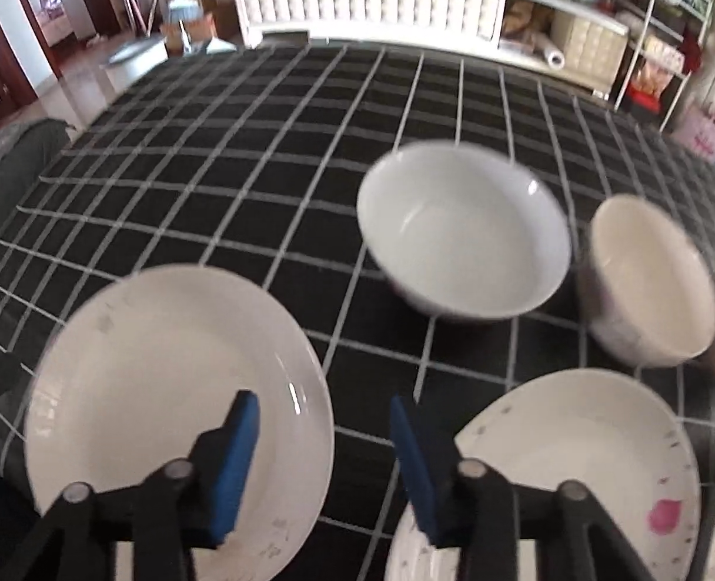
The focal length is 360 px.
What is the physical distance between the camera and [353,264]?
0.717 ft

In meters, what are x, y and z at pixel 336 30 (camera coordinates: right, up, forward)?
(-0.064, 1.126, 1.261)

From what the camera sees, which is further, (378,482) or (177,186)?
(177,186)

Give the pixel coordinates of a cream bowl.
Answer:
[647,284]

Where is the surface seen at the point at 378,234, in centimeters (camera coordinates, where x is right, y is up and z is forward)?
(1.1, 2.8, 17.9)

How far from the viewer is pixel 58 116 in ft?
4.291

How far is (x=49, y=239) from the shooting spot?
24.0cm

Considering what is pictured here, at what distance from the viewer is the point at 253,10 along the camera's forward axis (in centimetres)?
119.8

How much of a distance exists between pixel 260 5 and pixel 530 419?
5.688 ft

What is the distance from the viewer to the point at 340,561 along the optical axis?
5.27 inches

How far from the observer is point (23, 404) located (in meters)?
0.162

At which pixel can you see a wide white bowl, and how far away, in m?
(464,231), 0.207 m

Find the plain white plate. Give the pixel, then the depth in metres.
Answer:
(159, 408), 0.160 metres

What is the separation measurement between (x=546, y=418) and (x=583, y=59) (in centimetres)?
168.6

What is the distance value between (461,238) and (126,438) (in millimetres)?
220

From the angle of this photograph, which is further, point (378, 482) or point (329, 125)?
point (329, 125)

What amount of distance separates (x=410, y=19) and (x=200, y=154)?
1375 millimetres

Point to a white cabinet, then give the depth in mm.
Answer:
[370,8], 1142 mm

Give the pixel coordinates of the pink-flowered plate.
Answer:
(588, 467)

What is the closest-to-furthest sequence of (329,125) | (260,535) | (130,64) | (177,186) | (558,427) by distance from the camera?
(260,535) → (558,427) → (177,186) → (329,125) → (130,64)

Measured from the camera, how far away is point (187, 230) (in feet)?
0.773

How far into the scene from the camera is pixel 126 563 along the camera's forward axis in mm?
107
